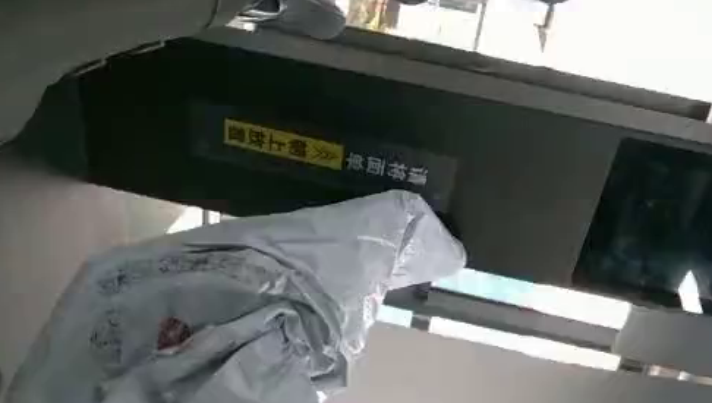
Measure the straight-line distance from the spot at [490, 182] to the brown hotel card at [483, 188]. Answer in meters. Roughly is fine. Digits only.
no brown hotel card in this image
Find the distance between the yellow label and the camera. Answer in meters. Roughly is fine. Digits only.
0.49
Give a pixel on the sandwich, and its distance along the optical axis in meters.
no sandwich in this image
